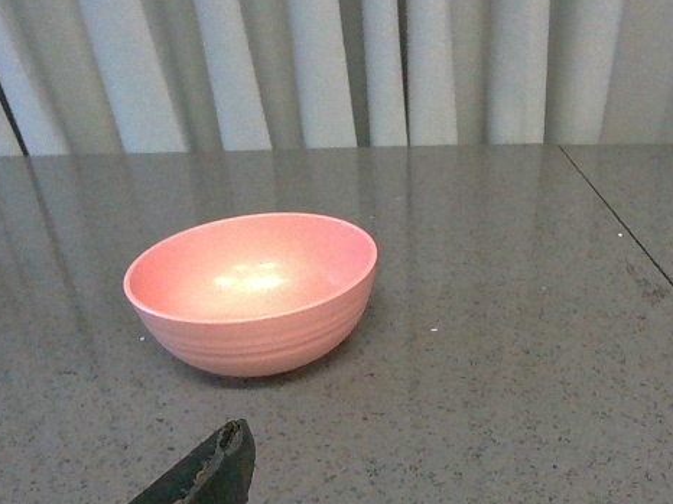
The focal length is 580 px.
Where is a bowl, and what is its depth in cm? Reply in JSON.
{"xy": [256, 295], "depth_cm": 37.8}
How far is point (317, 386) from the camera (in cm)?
30.9
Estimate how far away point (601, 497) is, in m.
0.24
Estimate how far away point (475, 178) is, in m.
0.61
